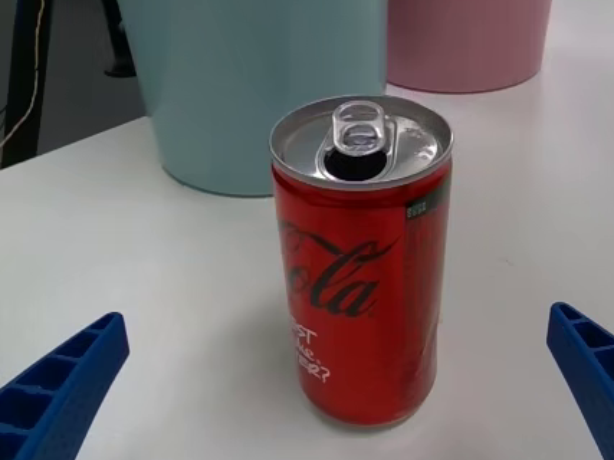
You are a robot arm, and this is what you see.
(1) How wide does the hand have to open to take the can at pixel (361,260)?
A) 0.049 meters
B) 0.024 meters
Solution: A
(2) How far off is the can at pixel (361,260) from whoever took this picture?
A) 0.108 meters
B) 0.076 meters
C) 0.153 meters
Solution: C
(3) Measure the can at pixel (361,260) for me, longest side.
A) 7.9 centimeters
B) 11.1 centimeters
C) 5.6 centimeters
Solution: B
